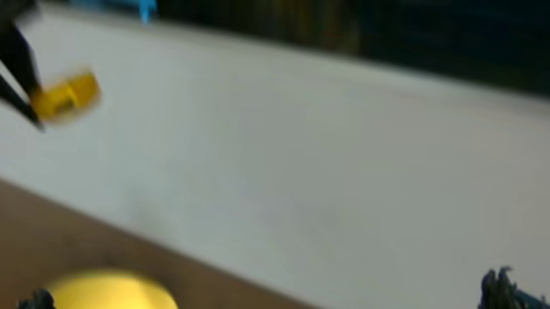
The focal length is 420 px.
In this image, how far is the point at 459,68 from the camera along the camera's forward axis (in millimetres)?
642

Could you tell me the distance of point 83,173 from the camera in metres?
0.782

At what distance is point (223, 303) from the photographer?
58.7 cm

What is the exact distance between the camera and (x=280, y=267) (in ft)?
2.184

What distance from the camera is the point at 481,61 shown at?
633 millimetres

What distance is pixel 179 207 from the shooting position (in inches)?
28.21

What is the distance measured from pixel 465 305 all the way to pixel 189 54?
1.865ft

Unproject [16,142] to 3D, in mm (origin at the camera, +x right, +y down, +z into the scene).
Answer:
(-533, -25, 838)

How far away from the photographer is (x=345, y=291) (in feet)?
2.084

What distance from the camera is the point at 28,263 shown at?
575mm

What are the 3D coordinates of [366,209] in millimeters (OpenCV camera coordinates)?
(134, 82, 620)

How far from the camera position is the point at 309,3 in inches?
27.72

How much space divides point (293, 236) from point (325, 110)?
20.2cm

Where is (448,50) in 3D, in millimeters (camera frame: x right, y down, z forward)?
(261, -155, 646)

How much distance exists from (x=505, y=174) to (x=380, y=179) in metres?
0.161

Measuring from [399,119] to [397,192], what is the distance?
105mm

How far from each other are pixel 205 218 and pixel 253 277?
12.7 centimetres

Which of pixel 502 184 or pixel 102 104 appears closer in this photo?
pixel 502 184

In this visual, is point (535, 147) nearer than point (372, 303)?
Yes

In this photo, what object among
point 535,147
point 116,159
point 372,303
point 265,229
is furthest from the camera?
point 116,159

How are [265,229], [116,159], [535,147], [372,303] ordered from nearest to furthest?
[535,147] → [372,303] → [265,229] → [116,159]

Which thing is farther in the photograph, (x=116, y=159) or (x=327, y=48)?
(x=116, y=159)

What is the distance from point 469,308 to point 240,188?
1.245 feet
